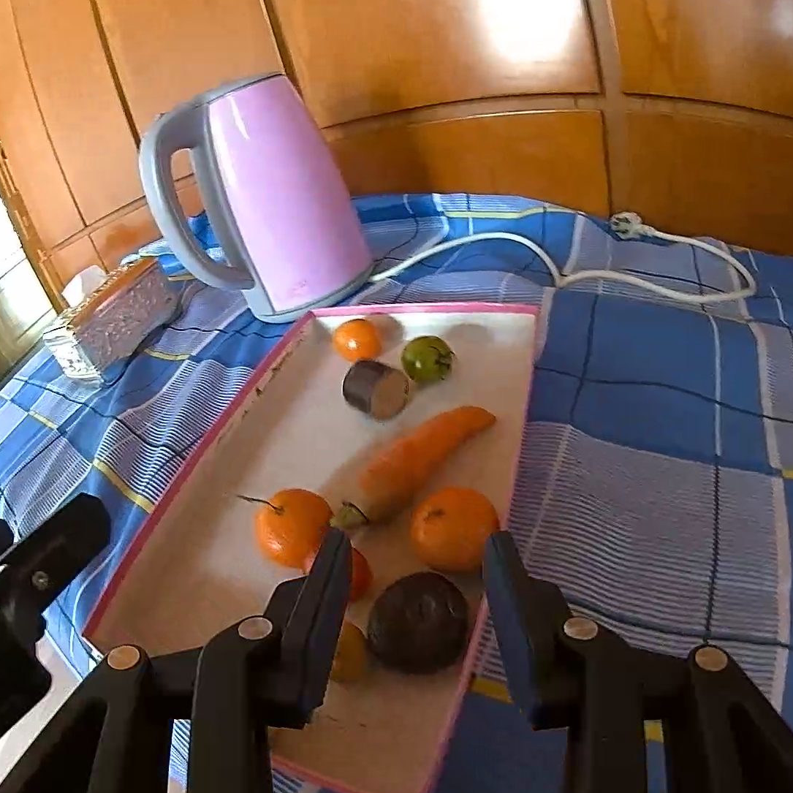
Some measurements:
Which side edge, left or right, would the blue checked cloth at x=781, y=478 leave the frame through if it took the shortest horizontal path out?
right
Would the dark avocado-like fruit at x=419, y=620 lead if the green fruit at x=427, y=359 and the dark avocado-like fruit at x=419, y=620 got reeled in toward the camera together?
yes
